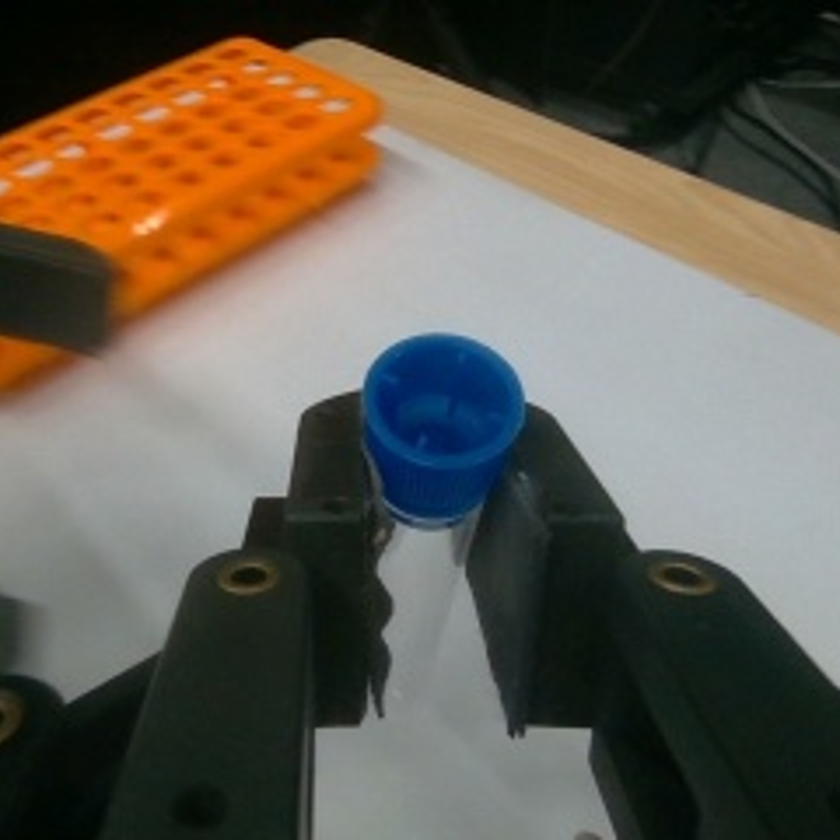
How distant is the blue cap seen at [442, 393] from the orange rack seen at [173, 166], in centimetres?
30.3
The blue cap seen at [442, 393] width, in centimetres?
1.7
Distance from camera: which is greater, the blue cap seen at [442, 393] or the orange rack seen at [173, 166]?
orange rack
